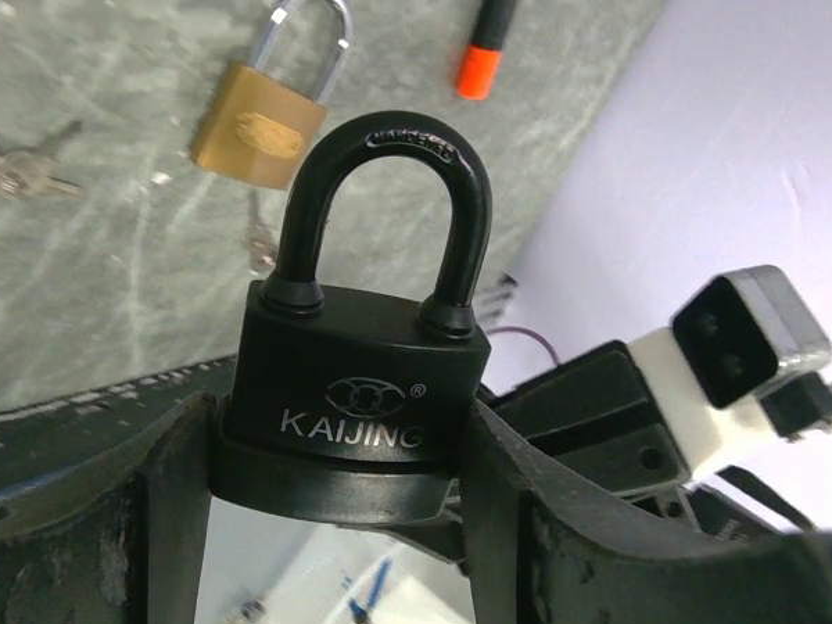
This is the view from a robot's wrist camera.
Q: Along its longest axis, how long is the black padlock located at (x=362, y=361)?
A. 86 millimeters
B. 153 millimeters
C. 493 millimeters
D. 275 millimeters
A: A
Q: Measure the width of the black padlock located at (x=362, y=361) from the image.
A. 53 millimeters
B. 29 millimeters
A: A
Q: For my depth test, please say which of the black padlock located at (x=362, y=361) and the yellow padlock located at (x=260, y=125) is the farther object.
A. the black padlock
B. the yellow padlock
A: B
